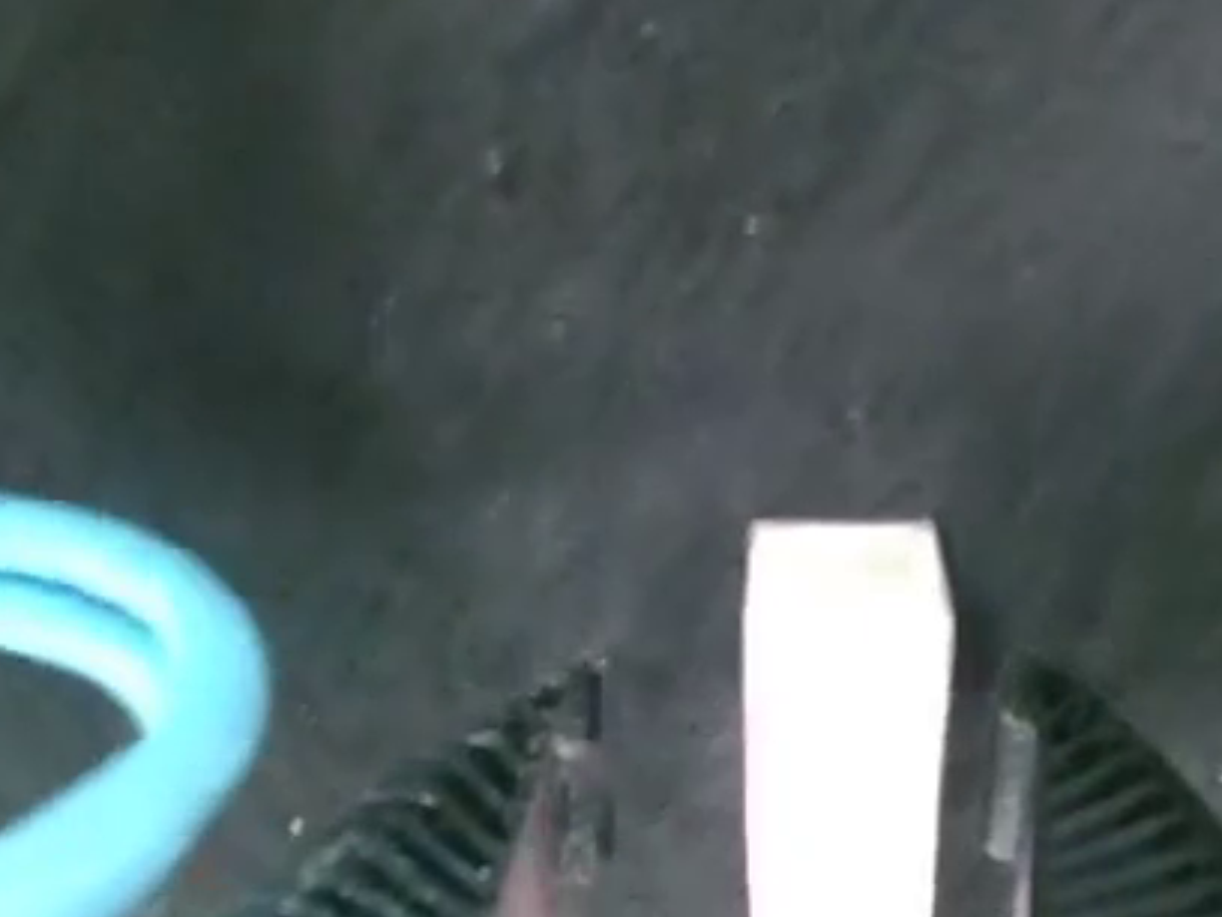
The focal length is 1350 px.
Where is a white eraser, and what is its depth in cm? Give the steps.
Position in the image: (837, 819)
Endpoints: (744, 810), (938, 810)
Size in the image = 938 - 744 = 194 px
Real size ≈ 1.8 cm
Depth = focal length · real size / size in the image = 1350 · 1.8 / 194 = 12.5 cm
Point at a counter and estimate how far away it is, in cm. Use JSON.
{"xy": [1115, 190], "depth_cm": 10.1}
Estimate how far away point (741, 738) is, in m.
0.133
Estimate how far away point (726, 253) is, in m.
0.106
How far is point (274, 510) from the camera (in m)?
0.122
